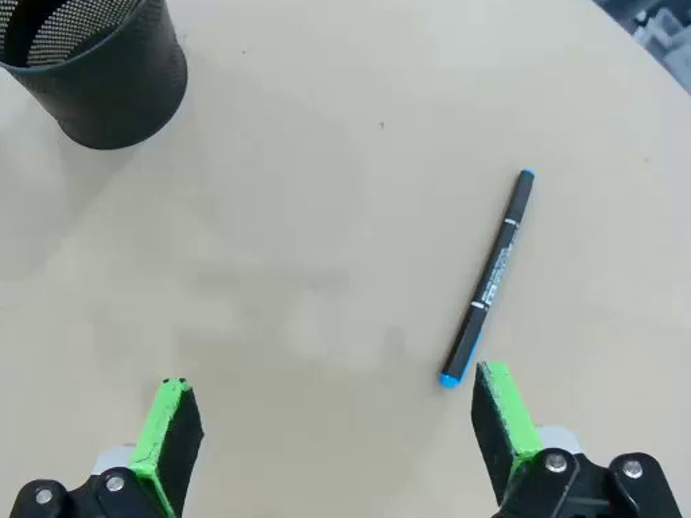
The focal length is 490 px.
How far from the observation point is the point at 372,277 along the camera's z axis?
0.254 m

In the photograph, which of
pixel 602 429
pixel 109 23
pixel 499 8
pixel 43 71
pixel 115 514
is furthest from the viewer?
pixel 499 8

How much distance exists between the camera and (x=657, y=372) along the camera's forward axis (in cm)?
28.2

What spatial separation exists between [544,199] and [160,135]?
223 mm

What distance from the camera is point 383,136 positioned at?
0.867ft

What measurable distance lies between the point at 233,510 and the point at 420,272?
16.1 centimetres

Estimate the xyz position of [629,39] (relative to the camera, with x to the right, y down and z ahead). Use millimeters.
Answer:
(224, -172, 312)

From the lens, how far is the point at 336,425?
0.242m

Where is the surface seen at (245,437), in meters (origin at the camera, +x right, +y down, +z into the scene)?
(-0.050, 0.091, 0.233)

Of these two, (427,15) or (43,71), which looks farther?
(427,15)

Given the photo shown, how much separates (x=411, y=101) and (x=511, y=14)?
109mm

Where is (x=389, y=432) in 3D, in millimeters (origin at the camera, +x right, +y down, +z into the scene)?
(24, 91, 246)

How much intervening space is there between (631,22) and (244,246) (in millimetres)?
1812

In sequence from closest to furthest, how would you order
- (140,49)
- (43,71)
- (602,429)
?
(43,71) < (140,49) < (602,429)

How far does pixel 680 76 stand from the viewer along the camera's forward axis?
1455 mm

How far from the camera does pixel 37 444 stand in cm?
21.2

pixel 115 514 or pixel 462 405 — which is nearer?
pixel 115 514

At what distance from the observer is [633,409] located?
0.275 m

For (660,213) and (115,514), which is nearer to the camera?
(115,514)

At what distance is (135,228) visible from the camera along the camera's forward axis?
0.235 meters

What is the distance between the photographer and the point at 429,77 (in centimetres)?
27.4

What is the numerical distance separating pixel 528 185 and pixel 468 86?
0.069 meters

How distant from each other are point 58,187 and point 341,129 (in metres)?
0.158
